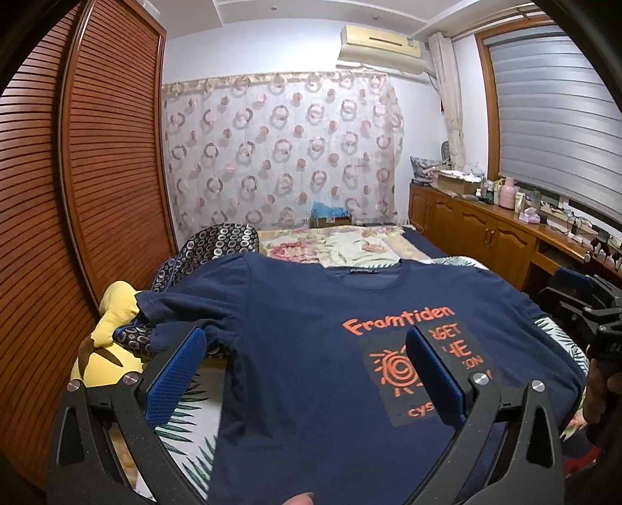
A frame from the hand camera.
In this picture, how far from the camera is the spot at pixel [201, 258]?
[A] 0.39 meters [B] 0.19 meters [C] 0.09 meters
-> A
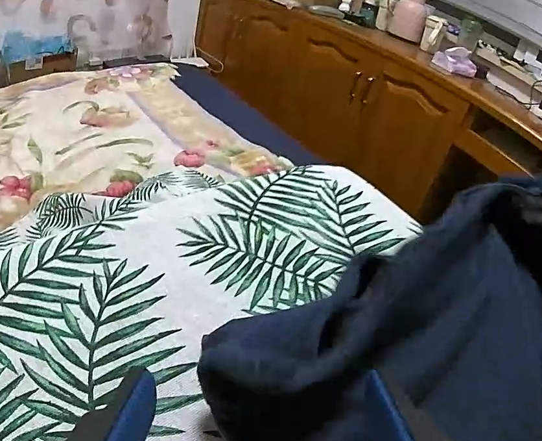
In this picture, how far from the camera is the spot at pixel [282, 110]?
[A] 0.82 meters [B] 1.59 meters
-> B
